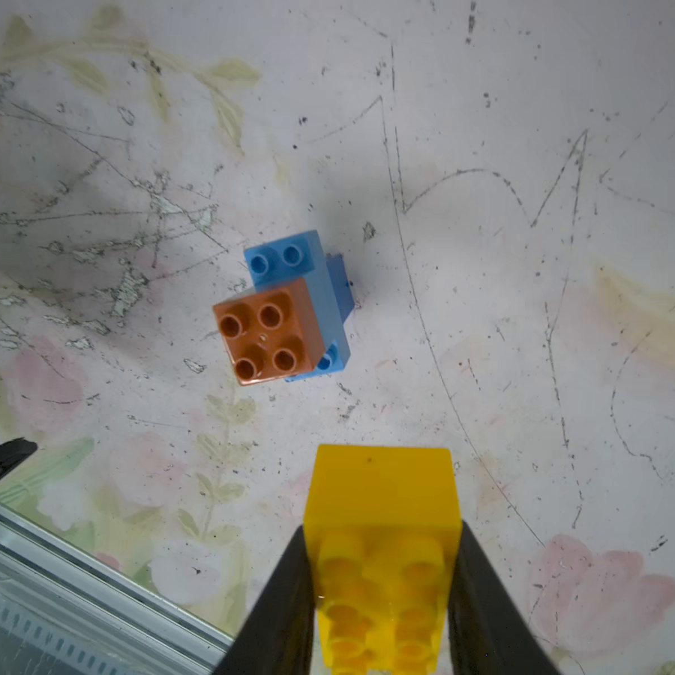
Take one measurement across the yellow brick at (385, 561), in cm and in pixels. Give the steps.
True span ~ 2.9 cm
Edge pixels: (310, 559), (453, 563)
Span in the image = sqrt((453 - 310)**2 + (563 - 559)**2) = 143 px
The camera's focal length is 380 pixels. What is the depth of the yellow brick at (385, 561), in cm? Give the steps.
Distance = focal length * true span / span in the image = 380 * 2.9 / 143 = 7.7 cm
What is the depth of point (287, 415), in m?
0.262
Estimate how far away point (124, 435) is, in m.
0.281
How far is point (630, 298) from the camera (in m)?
0.217
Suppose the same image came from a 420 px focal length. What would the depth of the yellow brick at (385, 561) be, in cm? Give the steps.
Distance = focal length * true span / span in the image = 420 * 2.9 / 143 = 8.5 cm
